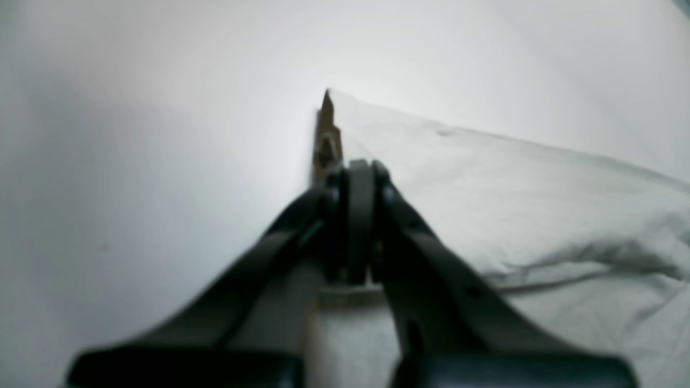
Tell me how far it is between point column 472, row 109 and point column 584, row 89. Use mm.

117 millimetres.

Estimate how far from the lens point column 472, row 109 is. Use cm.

21.1 centimetres.

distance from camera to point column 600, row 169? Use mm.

222 millimetres.

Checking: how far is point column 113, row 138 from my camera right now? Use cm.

15.3 centimetres.

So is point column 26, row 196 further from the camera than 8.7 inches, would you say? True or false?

False.

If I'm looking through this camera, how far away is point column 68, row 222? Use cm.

13.8 centimetres.

